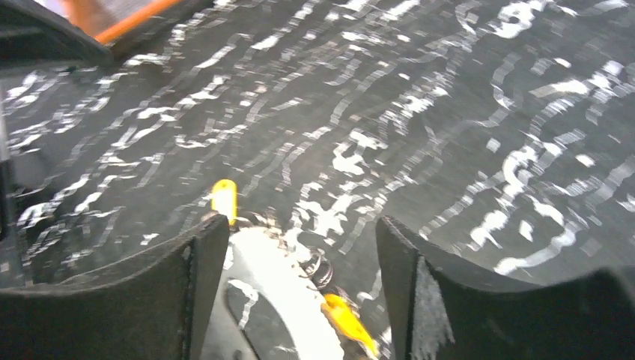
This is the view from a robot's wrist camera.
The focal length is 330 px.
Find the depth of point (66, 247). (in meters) ~0.330 m
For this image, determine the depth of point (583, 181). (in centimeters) ~22.3 cm
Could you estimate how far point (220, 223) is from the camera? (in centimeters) ~13.6 cm
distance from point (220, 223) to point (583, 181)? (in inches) ~9.5 in
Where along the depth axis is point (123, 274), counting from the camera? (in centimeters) ~8.0 cm
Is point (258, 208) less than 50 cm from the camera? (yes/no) yes
